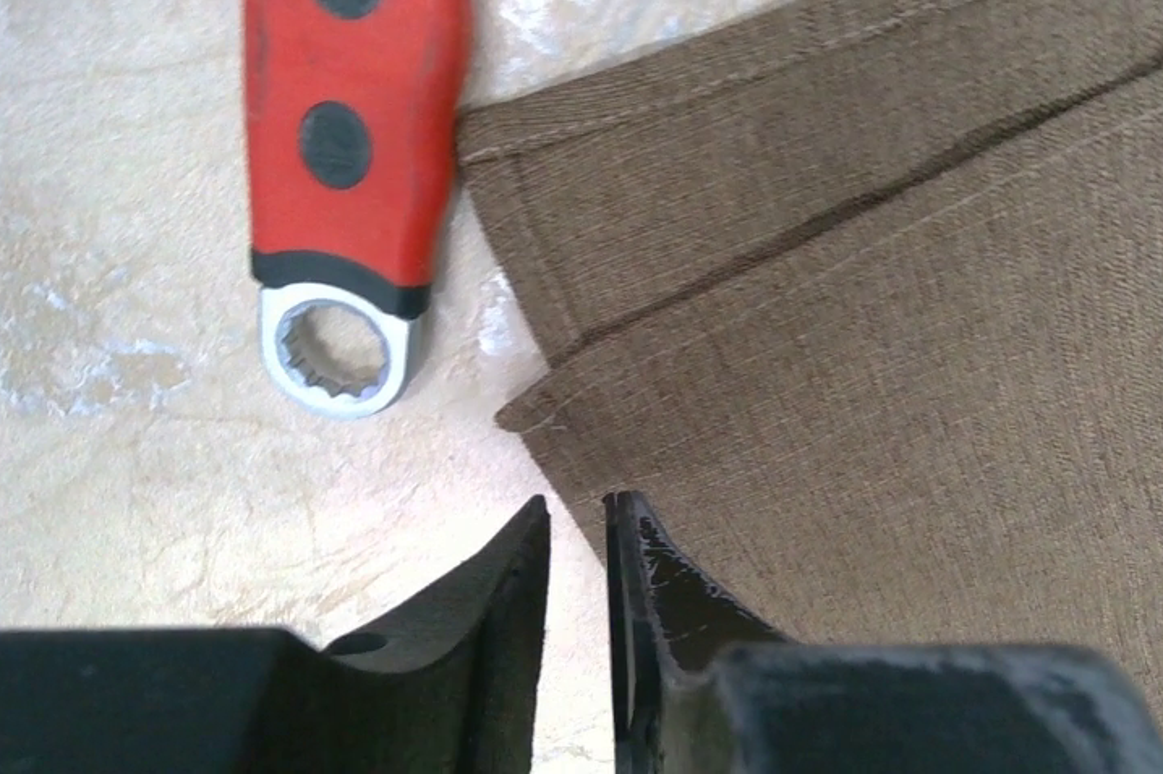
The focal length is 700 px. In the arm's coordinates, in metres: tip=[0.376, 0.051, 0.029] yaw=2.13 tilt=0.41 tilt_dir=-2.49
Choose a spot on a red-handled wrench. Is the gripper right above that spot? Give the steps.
Red-handled wrench: at (353, 57)
Going straight down, the gripper lands at: (593, 469)
Gap right in the image ≈ -0.037 m
Gap up in the image ≈ 0.087 m
Image right, in the arm's axes = (cos(yaw), sin(yaw)) = (cos(2.13), sin(2.13)) = (-0.531, 0.848)
Image up, in the arm's axes = (-sin(yaw), cos(yaw)) = (-0.848, -0.531)
Move = gap right × image right + gap up × image up = -0.037 × (-0.531, 0.848) + 0.087 × (-0.848, -0.531) = (-0.054, -0.078) m
Goal = tip + move = (0.376, 0.051) + (-0.054, -0.078) = (0.322, -0.027) m
Distance to move = √((-0.054)² + (-0.078)²) = 0.095 m
Lined up (within 0.02 m)? 0.095 ≥ 0.02, so no
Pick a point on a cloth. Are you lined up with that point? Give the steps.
Cloth: at (893, 232)
Going straight down, the gripper lands at: (593, 469)
Gap right in the image ≈ 0.059 m
Gap up in the image ≈ 0.057 m
Image right, in the arm's axes = (cos(yaw), sin(yaw)) = (cos(2.13), sin(2.13)) = (-0.531, 0.848)
Image up, in the arm's axes = (-sin(yaw), cos(yaw)) = (-0.848, -0.531)
Move = gap right × image right + gap up × image up = 0.059 × (-0.531, 0.848) + 0.057 × (-0.848, -0.531) = (-0.080, 0.020) m
Goal = tip + move = (0.376, 0.051) + (-0.080, 0.020) = (0.296, 0.071) m
Distance to move = √((-0.080)² + 0.020²) = 0.082 m
Lined up (within 0.02 m)? 0.082 ≥ 0.02, so no
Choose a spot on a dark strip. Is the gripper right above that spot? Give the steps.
Dark strip: at (282, 267)
Going straight down, the gripper lands at: (593, 469)
Gap right in the image ≈ -0.056 m
Gap up in the image ≈ 0.052 m
Image right, in the arm's axes = (cos(yaw), sin(yaw)) = (cos(2.13), sin(2.13)) = (-0.531, 0.848)
Image up, in the arm's axes = (-sin(yaw), cos(yaw)) = (-0.848, -0.531)
Move = gap right × image right + gap up × image up = -0.056 × (-0.531, 0.848) + 0.052 × (-0.848, -0.531) = (-0.014, -0.075) m
Goal = tip + move = (0.376, 0.051) + (-0.014, -0.075) = (0.362, -0.024) m
Distance to move = √((-0.014)² + (-0.075)²) = 0.076 m
Lined up (within 0.02 m)? 0.076 ≥ 0.02, so no
